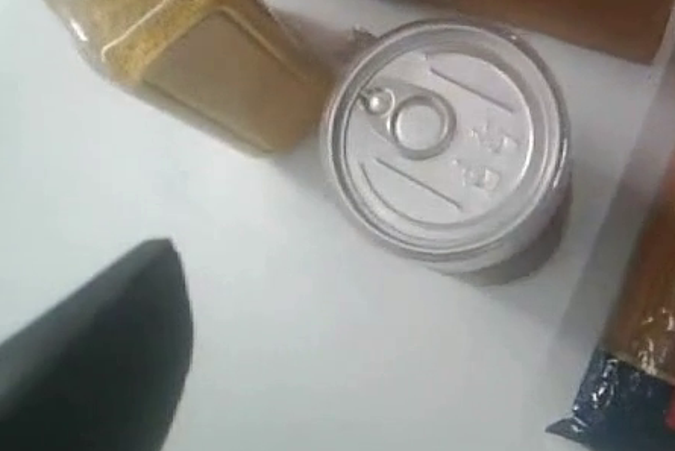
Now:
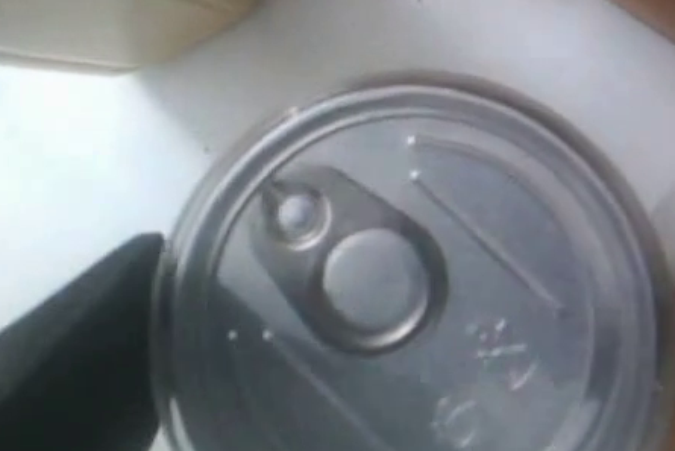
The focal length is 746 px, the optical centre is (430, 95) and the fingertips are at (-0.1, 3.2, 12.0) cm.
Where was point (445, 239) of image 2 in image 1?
[450, 95]
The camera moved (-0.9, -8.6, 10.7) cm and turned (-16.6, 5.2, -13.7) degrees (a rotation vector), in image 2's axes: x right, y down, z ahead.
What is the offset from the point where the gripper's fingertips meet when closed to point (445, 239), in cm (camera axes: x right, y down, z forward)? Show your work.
Match in image 1: (450, 95)
Lens distortion: small
With the camera's turn undone = (450, 95) rotated by (16.6, -5.2, 13.7) degrees = (408, -129)
Parallax in y = -129 - 239 = -368 px
Pixels from centre = -129 - 95 = -224 px
Depth = (focal length · move down - pixels from centre · move ahead) / parallax = (746 · (-8.6) - (-224) · 10.7) / (-368) = (-6415.6 - (-2396.8)) / (-368) = -4018.8 / (-368) = 10.9 cm
Right of the camera = (x - centre x) · depth / focal length = (445 - 430) · 10.9 / 746 = 0.2 cm
Down from the camera = (y - centre y) · depth / focal length = (239 - 95) · 10.9 / 746 = 2.1 cm
Offset = (right, down, depth) - fingertips = (0.2, 2.1, 10.9) - (-0.1, 3.2, 12.0) = (0.3, -1.1, -1.1) cm
Is that point where the fingertips would close? maybe
